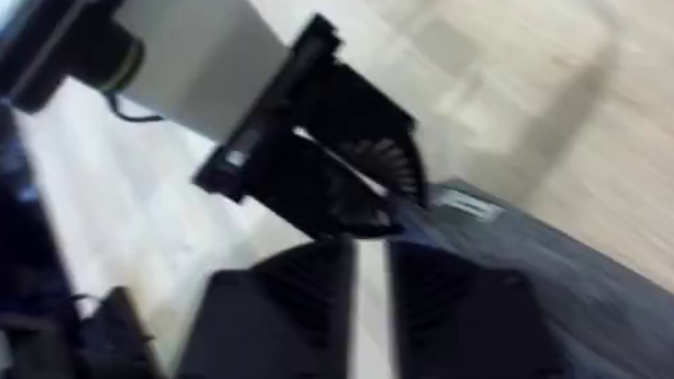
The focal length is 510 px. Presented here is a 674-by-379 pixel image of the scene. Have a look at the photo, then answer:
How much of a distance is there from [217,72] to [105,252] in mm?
447

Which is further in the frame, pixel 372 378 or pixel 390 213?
pixel 372 378

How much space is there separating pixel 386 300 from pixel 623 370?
7.48 inches

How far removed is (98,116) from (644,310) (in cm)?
65.0

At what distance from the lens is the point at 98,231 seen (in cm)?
60.9

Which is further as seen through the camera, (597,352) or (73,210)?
(73,210)

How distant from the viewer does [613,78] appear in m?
0.33

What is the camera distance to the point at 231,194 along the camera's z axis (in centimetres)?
25.3

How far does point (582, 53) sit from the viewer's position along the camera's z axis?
1.126 feet

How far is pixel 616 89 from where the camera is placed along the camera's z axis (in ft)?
1.06

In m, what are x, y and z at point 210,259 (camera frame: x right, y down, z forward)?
(-0.122, 0.068, 0.495)

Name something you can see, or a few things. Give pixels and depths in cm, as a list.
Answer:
- bag [607,307]: 23.5 cm

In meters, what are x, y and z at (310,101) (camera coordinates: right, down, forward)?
(-0.013, -0.043, 0.252)

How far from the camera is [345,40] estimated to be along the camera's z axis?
0.47m

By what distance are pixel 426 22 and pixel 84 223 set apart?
469 millimetres

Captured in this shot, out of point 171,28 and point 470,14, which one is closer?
point 171,28

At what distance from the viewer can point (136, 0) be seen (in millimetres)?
181

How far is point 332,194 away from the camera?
275mm
